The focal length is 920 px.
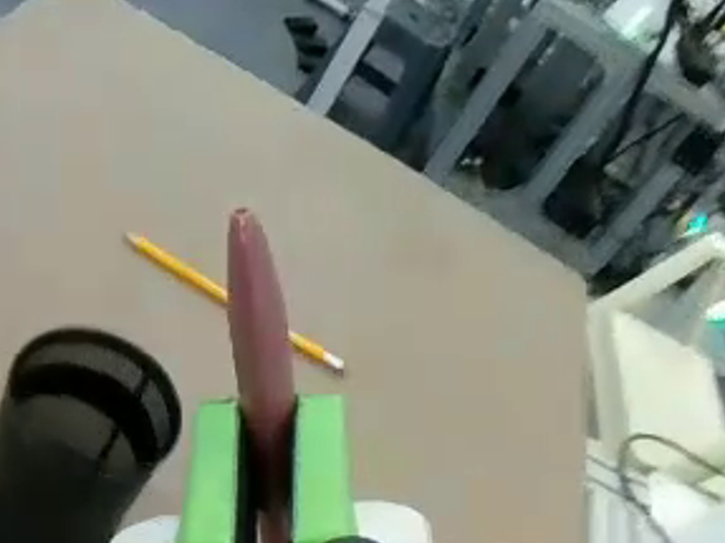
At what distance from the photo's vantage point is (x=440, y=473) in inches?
24.67

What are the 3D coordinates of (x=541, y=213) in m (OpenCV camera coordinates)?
(0.543, -0.170, 2.737)

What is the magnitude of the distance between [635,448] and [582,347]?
1.161ft

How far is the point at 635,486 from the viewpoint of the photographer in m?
0.950

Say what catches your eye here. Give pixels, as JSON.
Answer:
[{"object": "black mesh pen holder", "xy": [77, 445]}]

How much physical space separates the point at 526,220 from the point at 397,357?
2025 mm

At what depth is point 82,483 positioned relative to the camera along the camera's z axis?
0.380 metres

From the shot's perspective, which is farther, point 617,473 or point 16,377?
point 617,473

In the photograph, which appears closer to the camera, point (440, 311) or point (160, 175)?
point (160, 175)

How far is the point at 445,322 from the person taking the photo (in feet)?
2.461

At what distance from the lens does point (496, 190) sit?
2.668m

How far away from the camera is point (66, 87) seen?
714 millimetres

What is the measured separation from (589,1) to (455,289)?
6.121 ft

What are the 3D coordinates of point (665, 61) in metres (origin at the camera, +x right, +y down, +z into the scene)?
(0.829, -0.552, 2.354)

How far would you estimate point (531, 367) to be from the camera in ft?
2.522

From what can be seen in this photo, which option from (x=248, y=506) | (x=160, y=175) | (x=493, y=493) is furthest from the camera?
(x=160, y=175)

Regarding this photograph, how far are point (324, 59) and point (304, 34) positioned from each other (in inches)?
6.32

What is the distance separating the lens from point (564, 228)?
275.7 centimetres
